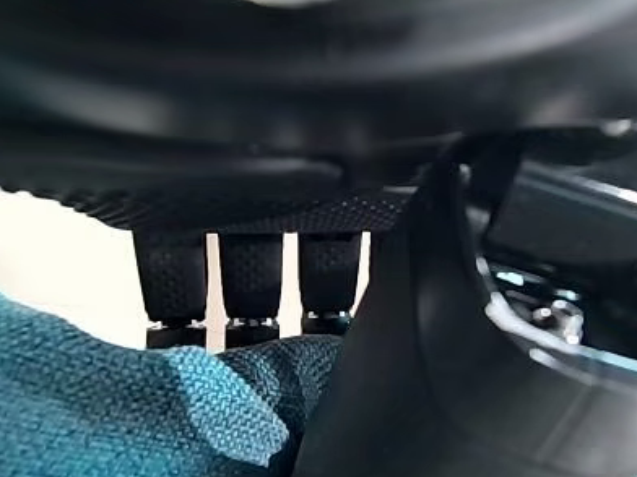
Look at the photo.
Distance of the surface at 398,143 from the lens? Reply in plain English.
Looks like 2.4 inches.
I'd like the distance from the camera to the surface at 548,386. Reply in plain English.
Roughly 2.0 inches from the viewpoint.
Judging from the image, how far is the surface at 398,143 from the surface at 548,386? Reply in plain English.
Looks like 1.3 inches.
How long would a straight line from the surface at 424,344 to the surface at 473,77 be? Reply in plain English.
About 1.2 inches, straight-line.
